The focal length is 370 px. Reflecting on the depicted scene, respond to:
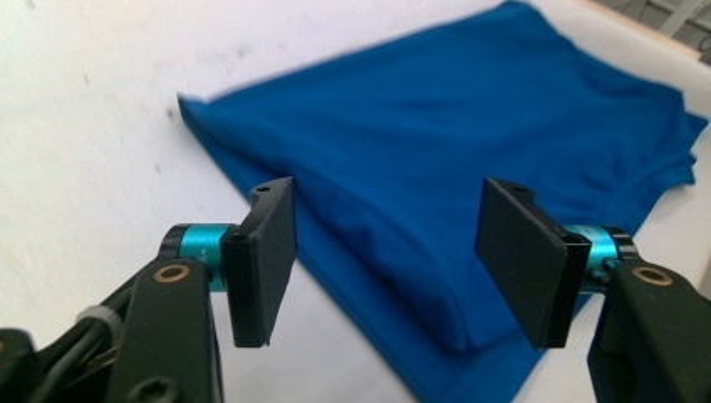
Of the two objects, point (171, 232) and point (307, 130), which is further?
point (307, 130)

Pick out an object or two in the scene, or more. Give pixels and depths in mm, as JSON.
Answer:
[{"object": "cloth", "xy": [468, 158], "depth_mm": 224}]

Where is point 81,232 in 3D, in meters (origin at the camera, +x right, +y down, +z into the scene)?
(-0.117, 0.013, 0.154)

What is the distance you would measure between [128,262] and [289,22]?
228mm

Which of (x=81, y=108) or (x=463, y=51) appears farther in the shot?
(x=463, y=51)

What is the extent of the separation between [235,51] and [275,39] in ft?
0.115

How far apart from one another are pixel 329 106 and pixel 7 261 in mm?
172

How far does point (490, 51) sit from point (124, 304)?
0.332 meters

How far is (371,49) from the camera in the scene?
11.08 inches

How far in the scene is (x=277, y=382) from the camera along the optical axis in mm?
132

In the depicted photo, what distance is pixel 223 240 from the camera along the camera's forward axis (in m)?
0.074

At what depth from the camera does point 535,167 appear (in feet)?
0.763

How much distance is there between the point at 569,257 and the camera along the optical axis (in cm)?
7.3

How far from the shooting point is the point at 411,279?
0.522ft

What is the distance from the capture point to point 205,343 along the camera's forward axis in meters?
0.052

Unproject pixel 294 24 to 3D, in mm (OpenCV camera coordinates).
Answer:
(-50, -144, 295)

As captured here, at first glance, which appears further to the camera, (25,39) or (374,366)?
(25,39)

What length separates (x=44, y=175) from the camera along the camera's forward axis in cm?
16.8
